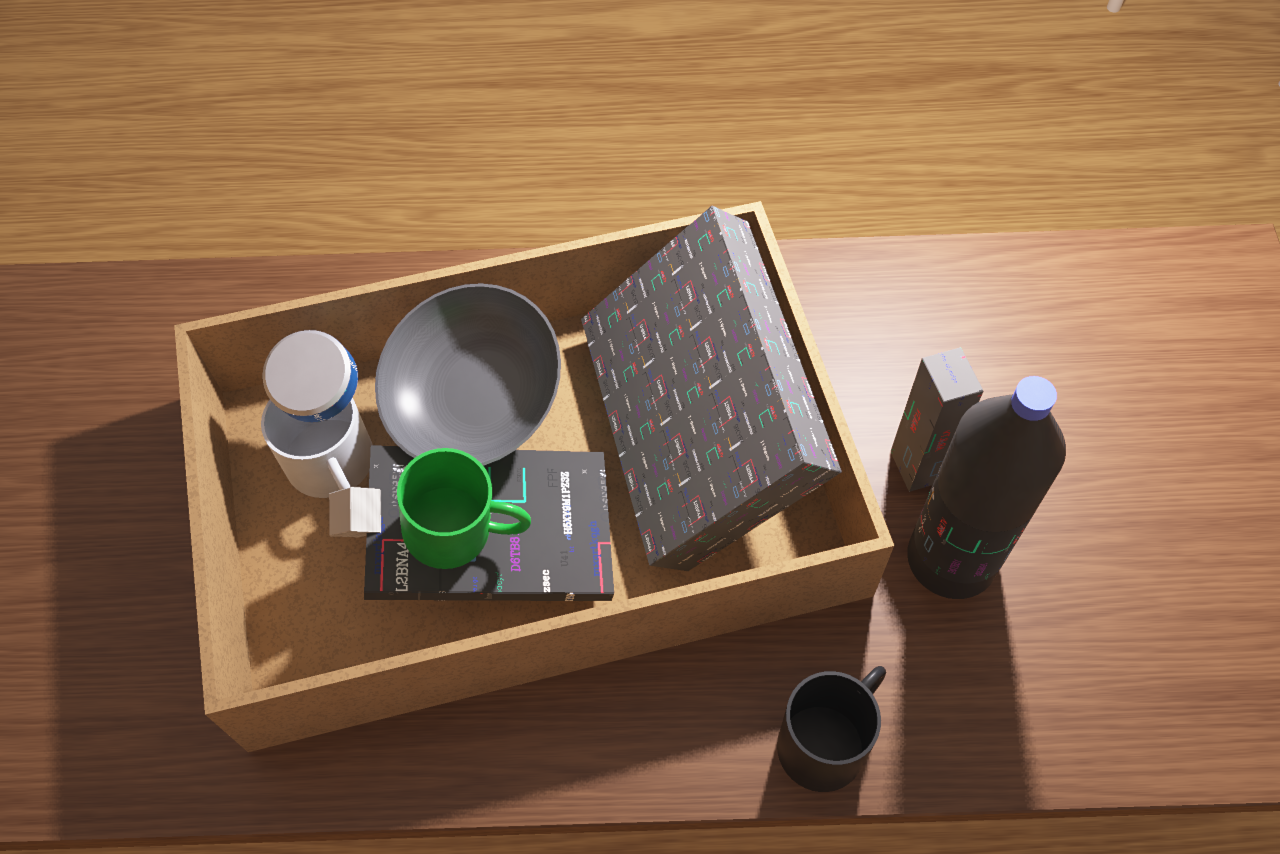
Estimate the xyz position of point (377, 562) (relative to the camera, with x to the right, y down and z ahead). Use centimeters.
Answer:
(-23.7, 12.2, 111.0)

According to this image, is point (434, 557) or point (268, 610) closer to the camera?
point (434, 557)

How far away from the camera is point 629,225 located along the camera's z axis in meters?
2.341

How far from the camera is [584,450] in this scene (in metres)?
1.261

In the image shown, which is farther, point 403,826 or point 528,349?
point 528,349

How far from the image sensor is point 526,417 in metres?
1.185

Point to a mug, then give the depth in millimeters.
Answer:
(829, 729), 1115 millimeters

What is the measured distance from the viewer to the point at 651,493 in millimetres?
1173

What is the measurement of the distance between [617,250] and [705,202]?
1.141 metres

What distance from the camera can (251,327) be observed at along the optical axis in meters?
1.222

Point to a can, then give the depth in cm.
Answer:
(310, 376), 116.9 cm

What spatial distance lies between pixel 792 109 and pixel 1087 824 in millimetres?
1443

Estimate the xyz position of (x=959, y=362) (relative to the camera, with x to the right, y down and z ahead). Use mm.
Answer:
(286, -58, 1099)

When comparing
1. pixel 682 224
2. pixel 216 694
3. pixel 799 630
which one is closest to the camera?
pixel 216 694

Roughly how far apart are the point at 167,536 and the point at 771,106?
1.643 meters

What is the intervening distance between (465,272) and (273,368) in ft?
0.687

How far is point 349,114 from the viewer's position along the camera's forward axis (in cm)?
249.3

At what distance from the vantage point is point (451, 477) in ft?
3.675

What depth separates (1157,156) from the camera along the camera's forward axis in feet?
7.878
